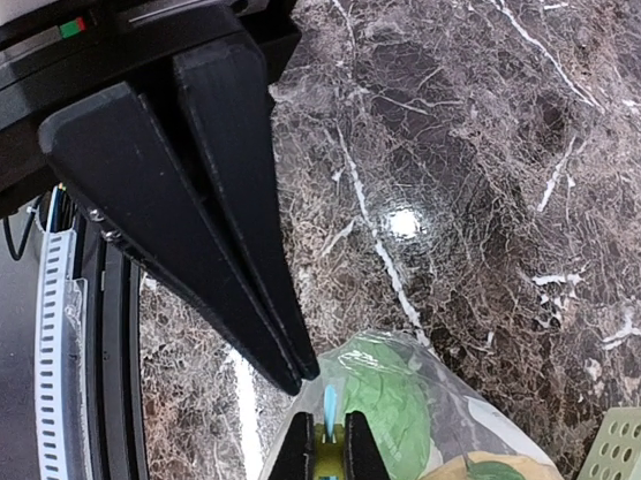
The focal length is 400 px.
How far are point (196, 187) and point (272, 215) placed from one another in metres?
0.017

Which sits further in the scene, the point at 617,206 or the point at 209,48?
the point at 617,206

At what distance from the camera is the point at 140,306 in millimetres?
294

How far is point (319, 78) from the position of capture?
0.343 metres

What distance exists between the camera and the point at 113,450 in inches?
9.99

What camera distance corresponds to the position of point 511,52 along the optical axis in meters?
0.320

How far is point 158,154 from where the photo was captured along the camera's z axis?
6.6cm

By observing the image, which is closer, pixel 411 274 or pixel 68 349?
pixel 411 274

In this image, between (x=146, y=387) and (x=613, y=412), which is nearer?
(x=613, y=412)

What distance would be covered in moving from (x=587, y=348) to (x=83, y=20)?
1.009ft

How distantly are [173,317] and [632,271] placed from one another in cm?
35.3

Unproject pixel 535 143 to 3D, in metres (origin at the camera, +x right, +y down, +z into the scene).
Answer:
(0.175, -0.078, 0.283)

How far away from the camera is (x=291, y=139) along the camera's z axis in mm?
323

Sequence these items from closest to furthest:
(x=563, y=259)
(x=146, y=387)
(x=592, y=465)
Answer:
(x=592, y=465) < (x=563, y=259) < (x=146, y=387)

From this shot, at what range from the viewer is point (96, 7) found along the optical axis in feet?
0.203

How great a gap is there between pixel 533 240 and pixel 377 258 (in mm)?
116

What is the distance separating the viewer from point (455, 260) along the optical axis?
0.264 meters

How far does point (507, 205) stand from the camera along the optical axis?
0.270 meters

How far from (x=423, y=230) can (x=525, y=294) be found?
0.086m

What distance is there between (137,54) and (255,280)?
0.168 feet

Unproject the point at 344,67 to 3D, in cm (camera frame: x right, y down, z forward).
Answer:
(2.2, -16.0, 34.3)

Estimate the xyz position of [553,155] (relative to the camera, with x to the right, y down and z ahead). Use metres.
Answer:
(0.189, -0.067, 0.277)

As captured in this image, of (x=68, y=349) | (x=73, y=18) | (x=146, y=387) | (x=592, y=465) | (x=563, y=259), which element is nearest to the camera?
(x=73, y=18)
